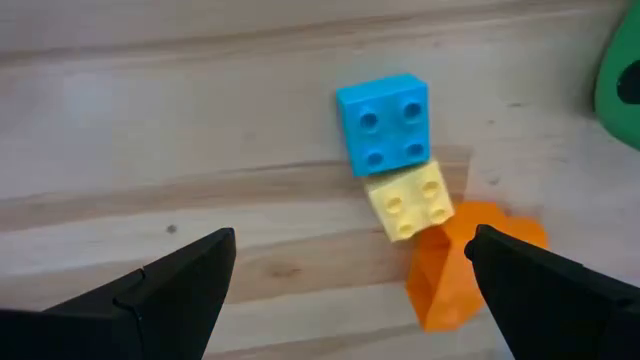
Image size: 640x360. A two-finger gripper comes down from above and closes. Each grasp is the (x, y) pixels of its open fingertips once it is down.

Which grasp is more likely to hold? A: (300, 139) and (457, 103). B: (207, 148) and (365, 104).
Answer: A

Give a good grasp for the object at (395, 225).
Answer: [[329, 177], [448, 131]]

